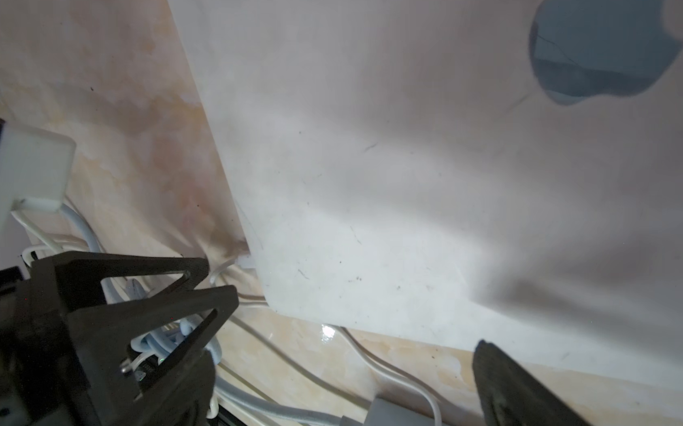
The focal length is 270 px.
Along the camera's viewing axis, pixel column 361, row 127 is 10.5cm out.
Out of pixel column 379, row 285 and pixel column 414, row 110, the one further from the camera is pixel column 379, row 285.
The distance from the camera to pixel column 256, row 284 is 19.1cm.
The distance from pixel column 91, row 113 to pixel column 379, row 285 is 24.2cm.
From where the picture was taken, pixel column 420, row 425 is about 15.6cm away.
